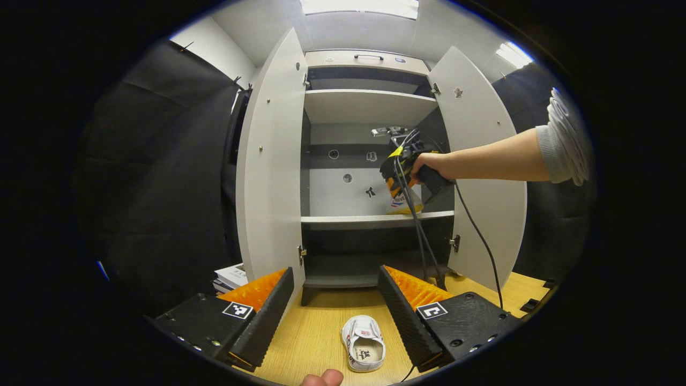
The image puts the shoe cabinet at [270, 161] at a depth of twenty-five centimetres.
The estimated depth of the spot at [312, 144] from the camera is seventy centimetres.
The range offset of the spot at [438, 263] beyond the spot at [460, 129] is ten centimetres.
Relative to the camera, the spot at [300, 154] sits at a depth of forty-five centimetres.
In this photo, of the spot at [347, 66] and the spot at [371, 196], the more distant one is the spot at [371, 196].
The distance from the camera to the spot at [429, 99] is forty-four centimetres.
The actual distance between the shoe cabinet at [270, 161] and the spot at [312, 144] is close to forty-nine centimetres.
